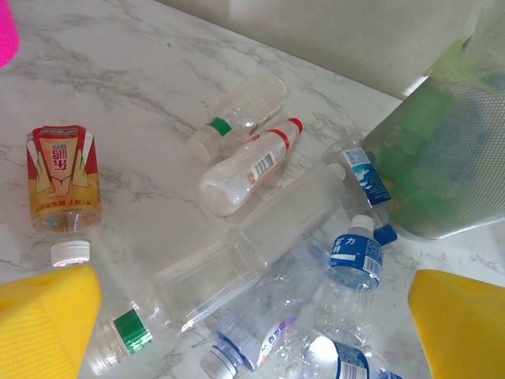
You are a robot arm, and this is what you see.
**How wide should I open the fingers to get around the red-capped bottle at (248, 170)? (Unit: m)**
Approximately 0.051 m

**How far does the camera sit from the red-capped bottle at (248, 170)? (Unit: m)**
Approximately 0.359 m

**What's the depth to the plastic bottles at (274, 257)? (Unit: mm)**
Approximately 336 mm

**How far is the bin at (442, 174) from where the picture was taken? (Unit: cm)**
Approximately 38.2 cm

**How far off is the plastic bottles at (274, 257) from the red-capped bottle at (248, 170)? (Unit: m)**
Approximately 0.103 m

